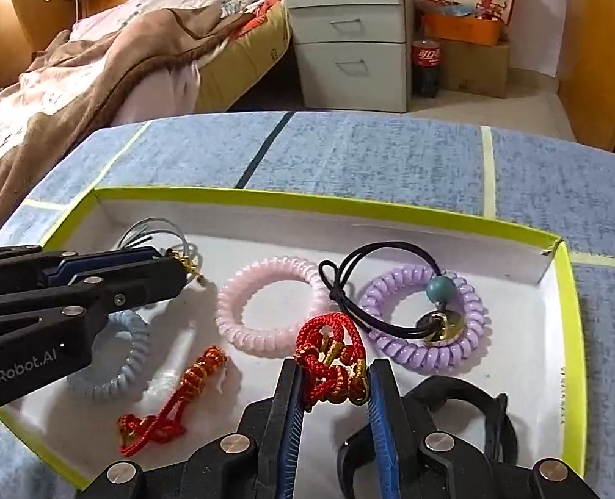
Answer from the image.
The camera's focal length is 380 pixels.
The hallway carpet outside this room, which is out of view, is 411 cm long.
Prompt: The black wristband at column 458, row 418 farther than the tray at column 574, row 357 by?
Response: It's 2.0 cm farther away.

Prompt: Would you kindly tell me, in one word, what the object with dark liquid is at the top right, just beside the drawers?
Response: Bottle

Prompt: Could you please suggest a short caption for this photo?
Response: Robot grippers sorting colourful bands

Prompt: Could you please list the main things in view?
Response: Bracelets, coil hair ties, box, grippers, bed, drawers, bottle

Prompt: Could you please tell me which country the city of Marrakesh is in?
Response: Marrakesh is in Morocco.

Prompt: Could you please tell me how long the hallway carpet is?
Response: The hallway carpet is 411 cm long.

